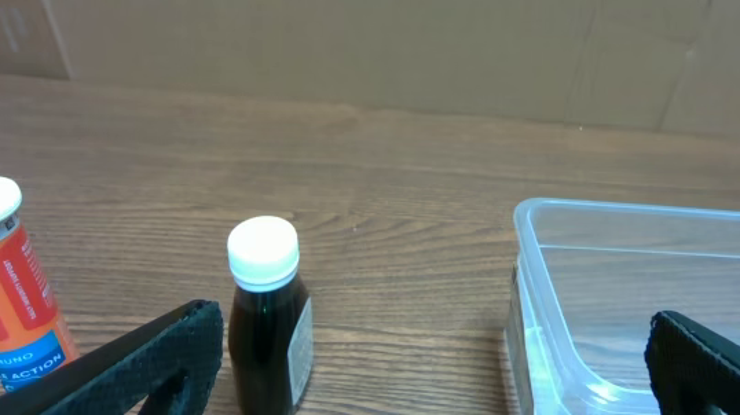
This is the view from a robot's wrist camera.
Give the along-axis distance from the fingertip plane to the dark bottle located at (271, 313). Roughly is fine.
8 centimetres

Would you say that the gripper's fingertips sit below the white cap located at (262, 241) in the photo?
yes

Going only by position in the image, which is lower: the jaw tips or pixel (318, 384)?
pixel (318, 384)

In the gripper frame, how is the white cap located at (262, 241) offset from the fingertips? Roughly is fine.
left 8 centimetres, down 5 centimetres and forward 10 centimetres

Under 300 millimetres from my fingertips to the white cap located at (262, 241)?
yes

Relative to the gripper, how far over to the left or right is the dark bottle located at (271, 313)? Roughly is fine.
left 7 centimetres

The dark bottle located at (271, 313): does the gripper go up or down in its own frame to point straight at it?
down

